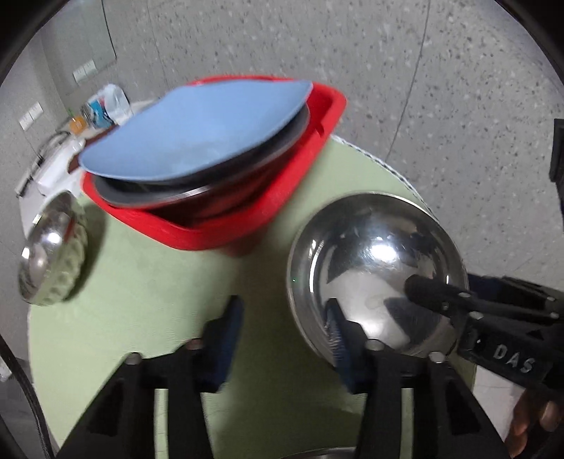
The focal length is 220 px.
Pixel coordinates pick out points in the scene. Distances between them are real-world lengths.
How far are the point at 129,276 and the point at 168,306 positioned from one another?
1.80 inches

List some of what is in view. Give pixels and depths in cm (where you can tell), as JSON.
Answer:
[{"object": "blue plate", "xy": [197, 131]}, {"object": "speckled grey floor", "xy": [423, 71]}, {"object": "round green table", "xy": [141, 282], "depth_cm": 13.8}, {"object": "shiny steel bowl", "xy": [374, 275]}, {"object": "red bin", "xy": [268, 208]}]

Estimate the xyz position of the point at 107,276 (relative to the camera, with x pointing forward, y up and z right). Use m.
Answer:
(0.138, -0.025, -0.147)

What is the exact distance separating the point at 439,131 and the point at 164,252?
1.656 ft

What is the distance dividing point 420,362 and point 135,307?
0.172 m

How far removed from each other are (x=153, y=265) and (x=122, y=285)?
3.3cm

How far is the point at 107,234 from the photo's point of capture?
0.162 m

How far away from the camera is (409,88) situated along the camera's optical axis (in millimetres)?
278

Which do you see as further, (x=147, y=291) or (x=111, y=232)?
(x=111, y=232)

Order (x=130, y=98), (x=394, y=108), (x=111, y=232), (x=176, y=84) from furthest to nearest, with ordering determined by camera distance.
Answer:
(x=130, y=98) → (x=176, y=84) → (x=394, y=108) → (x=111, y=232)

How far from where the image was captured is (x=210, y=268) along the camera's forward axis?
0.152m

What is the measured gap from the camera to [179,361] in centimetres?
6.1

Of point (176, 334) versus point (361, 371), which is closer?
point (361, 371)

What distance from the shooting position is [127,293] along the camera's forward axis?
0.132 meters

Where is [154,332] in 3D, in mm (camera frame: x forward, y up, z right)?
(122, -58, -87)

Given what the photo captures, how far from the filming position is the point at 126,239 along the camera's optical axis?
158 mm

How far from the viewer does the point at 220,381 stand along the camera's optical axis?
0.065 m

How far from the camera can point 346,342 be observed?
0.082 meters
